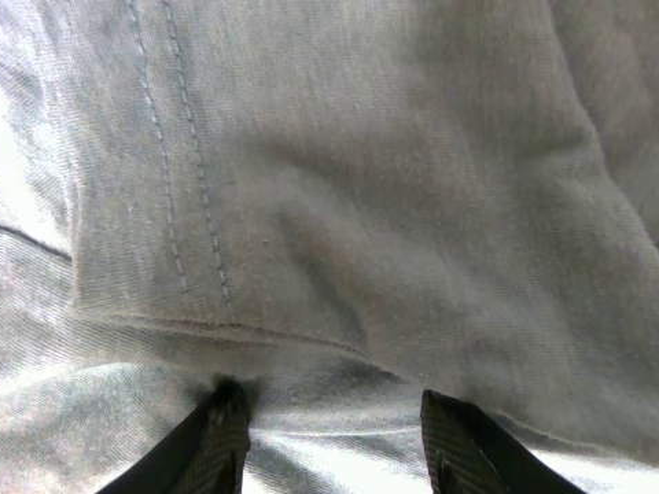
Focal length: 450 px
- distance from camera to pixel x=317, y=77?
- 7.8 cm
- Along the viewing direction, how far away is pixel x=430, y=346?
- 8.4 cm
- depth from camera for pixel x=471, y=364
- 8.4 cm
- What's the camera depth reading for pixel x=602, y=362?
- 8.5 cm
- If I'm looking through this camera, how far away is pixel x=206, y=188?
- 8.2 cm
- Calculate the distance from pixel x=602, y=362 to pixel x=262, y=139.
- 7.7 cm
